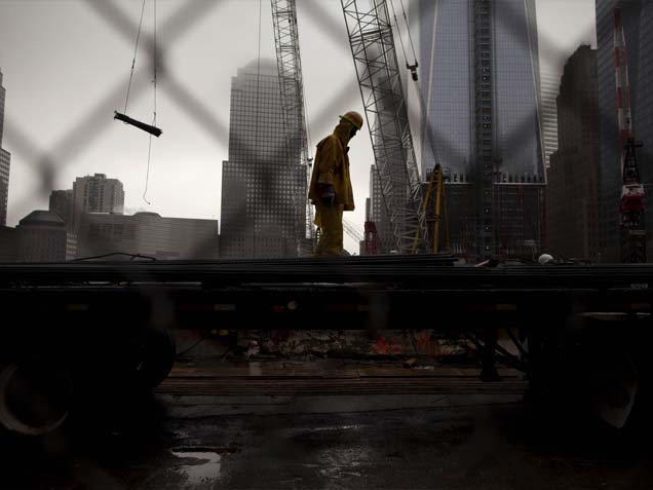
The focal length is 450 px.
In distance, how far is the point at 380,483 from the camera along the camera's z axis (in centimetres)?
281

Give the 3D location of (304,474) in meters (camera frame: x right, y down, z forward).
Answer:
(-0.15, 1.51, 2.94)

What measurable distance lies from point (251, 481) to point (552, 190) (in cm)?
356

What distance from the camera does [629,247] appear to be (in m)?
10.5

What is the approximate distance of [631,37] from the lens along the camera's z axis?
307 cm

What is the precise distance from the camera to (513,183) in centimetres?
359

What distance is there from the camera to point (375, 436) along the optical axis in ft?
12.4

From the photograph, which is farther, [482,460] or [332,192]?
[332,192]

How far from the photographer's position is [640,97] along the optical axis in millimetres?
3719

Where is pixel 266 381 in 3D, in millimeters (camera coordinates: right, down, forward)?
(-781, 1772, 5795)

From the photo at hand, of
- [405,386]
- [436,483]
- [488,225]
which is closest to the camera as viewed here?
[436,483]

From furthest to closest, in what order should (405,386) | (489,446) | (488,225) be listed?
(405,386) → (488,225) → (489,446)

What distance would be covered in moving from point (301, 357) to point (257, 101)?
5.88 meters

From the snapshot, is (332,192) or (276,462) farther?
(332,192)

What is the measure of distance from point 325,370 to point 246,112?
4816 mm

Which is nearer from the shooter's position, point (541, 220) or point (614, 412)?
point (614, 412)

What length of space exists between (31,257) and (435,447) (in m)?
3.12

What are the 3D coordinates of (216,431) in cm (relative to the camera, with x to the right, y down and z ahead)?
(-97, 164, 392)

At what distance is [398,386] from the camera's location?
5452 mm

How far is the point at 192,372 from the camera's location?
660 cm

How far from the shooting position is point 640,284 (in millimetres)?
3283

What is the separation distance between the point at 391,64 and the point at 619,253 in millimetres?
22761

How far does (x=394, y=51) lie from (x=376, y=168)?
274 inches
